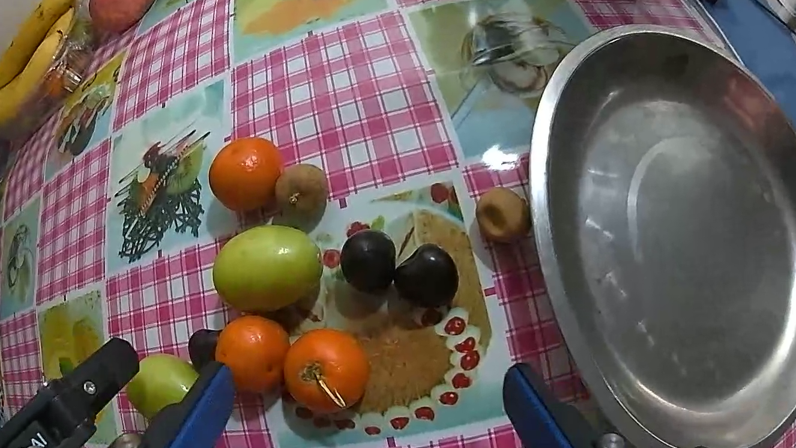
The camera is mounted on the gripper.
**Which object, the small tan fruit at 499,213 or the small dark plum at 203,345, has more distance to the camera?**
small dark plum

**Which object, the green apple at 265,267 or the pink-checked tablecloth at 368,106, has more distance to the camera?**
pink-checked tablecloth

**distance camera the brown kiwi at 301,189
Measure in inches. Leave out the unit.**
7

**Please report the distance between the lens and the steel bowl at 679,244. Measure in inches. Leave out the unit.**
6

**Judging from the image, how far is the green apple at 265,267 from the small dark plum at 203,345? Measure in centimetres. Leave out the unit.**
6

